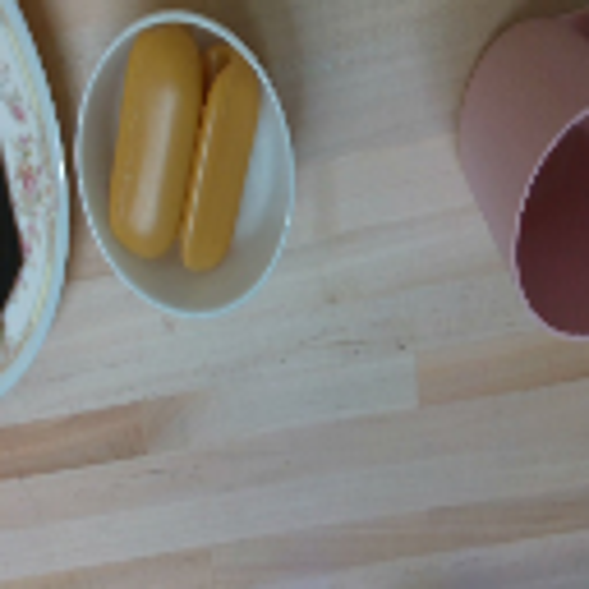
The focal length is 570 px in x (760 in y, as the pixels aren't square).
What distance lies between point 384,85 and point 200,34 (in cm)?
9.9

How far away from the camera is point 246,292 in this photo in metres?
0.29

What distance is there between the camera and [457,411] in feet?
1.25

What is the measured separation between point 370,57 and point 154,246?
13.7cm

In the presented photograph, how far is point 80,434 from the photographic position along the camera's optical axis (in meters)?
0.39

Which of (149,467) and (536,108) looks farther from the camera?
(149,467)

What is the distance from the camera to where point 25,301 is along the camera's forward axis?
0.34 meters

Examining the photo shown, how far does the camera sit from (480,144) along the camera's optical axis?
0.28m

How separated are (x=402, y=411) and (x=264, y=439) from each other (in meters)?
0.10

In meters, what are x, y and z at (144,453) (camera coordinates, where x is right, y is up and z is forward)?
(-0.104, -0.083, 0.395)

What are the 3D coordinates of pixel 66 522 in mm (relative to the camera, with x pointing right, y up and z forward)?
(-166, -125, 417)

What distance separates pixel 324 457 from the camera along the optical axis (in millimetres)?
397

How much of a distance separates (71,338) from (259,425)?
0.13m

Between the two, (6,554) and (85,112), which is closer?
(85,112)

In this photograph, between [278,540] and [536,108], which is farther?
[278,540]

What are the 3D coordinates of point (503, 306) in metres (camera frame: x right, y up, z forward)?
(0.129, -0.006, 0.355)

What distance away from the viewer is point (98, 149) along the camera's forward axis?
295mm

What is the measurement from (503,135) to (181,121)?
0.15 meters

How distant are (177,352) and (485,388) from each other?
0.663 feet

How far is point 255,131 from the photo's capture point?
29.9cm

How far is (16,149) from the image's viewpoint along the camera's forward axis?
30.9cm
